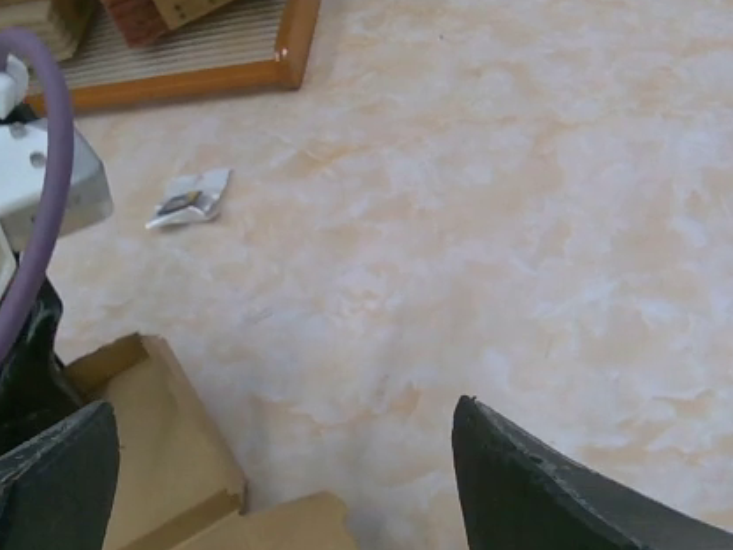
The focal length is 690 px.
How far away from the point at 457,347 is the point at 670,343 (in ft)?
0.357

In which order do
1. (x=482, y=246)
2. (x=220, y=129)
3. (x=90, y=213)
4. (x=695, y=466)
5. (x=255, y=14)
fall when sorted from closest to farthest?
(x=90, y=213), (x=695, y=466), (x=482, y=246), (x=220, y=129), (x=255, y=14)

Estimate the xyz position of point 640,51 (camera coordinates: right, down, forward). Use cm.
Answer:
(18.7, -15.3, 50.1)

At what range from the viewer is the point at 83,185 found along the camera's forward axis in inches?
9.50

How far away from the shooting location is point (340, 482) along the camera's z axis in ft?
1.176

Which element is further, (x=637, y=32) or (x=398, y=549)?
(x=637, y=32)

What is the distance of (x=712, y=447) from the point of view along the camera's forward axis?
0.334m

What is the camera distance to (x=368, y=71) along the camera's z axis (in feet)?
1.809

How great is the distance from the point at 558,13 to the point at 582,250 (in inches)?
8.83

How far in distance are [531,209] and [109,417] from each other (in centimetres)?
34.8

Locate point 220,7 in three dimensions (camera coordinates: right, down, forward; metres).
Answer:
(-0.133, -0.242, 0.631)

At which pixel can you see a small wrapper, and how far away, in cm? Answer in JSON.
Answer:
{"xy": [190, 197], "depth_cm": 49.0}

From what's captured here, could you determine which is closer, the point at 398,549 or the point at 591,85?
the point at 398,549

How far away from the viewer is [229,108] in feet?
1.845

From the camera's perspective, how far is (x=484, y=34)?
548mm

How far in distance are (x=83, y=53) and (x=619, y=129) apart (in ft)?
1.550

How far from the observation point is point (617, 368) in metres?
0.367

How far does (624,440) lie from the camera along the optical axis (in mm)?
344
